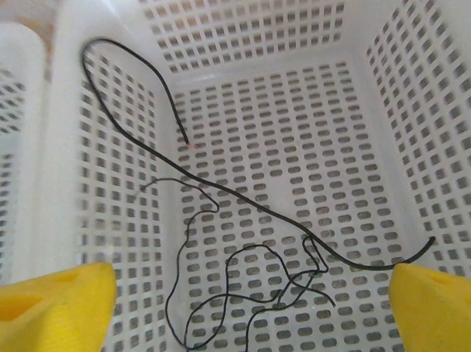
Q1. what in-plane offset gets the end effector aligned with the white basket @ (257, 26) in the wrist cam view
Use m.
A1. 0.00 meters to the right and 0.06 meters up

Q2. camera to the white basket @ (257, 26) distance pls
Use m.
A2. 0.26 meters

